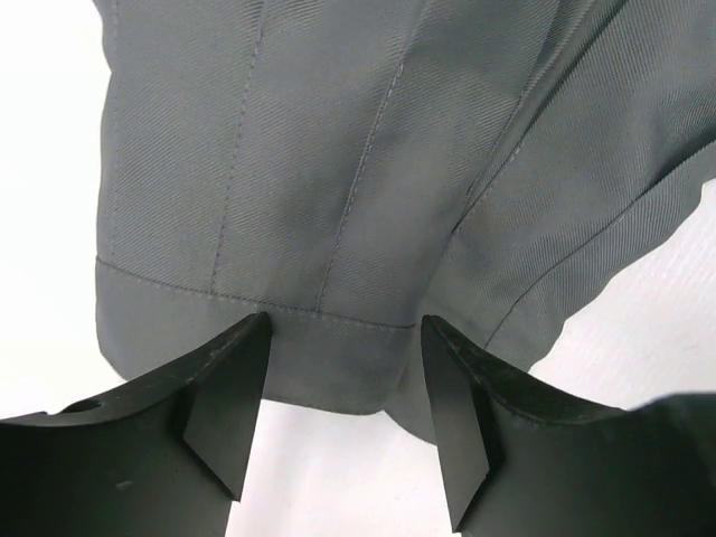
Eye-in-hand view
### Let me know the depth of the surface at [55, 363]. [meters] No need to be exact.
0.25 metres

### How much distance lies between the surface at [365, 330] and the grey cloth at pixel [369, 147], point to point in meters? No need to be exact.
0.06 metres

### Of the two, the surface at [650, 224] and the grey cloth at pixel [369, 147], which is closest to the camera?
the grey cloth at pixel [369, 147]

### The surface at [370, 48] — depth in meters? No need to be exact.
0.12 metres

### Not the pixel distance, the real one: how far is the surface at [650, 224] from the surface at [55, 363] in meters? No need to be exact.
0.31 metres

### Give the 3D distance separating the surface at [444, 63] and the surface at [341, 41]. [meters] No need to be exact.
0.03 metres

